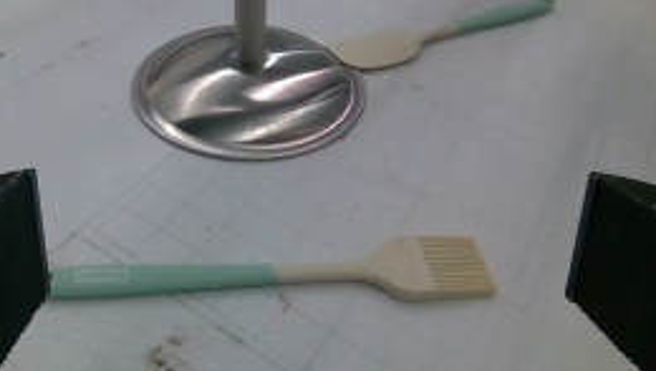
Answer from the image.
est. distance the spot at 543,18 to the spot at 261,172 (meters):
0.29
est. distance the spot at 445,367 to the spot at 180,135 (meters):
0.18
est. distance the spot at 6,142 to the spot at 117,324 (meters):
0.14
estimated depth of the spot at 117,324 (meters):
0.22
